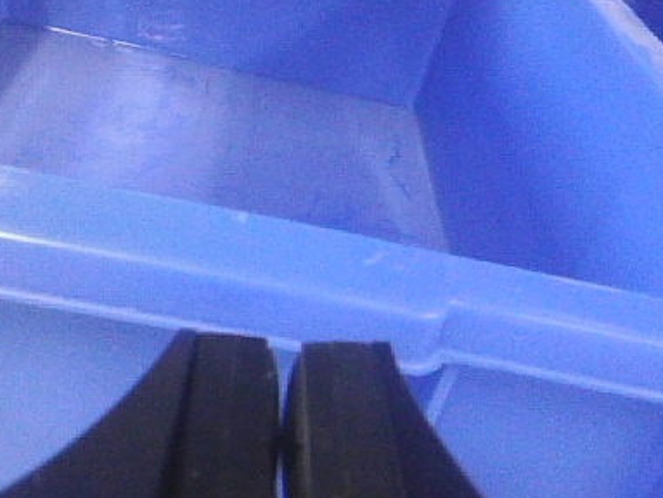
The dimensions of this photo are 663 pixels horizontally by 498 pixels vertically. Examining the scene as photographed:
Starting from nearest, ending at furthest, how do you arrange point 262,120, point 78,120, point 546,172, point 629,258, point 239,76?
point 629,258
point 546,172
point 78,120
point 262,120
point 239,76

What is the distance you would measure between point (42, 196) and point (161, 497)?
0.10 metres

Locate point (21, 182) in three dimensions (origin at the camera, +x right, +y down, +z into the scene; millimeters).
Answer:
(-61, -13, 165)

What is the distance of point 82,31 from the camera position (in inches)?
23.57

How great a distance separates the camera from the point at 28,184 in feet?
0.54

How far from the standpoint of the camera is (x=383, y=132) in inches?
23.52

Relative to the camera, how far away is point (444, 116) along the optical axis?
56.2 cm

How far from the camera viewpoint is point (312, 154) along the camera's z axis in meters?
0.55

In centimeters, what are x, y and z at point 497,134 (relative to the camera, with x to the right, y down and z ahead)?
(8.9, -6.2, 46.2)

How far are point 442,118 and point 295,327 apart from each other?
421 mm

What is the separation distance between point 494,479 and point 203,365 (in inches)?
5.04

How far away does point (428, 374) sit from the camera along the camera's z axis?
0.19m

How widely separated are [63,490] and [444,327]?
10.4 cm

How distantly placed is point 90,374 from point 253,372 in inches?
3.46

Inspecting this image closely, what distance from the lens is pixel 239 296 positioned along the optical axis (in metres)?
0.16

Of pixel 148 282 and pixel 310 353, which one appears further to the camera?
pixel 148 282

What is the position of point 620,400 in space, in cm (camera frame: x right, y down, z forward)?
(6.3, 3.3, 19.4)

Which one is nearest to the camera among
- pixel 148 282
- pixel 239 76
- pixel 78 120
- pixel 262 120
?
pixel 148 282

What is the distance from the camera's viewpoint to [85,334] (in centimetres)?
17.5

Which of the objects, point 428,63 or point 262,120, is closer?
point 262,120

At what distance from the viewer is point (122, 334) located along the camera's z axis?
0.574 ft

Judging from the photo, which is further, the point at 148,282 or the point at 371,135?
the point at 371,135

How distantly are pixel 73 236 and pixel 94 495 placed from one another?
0.09 m
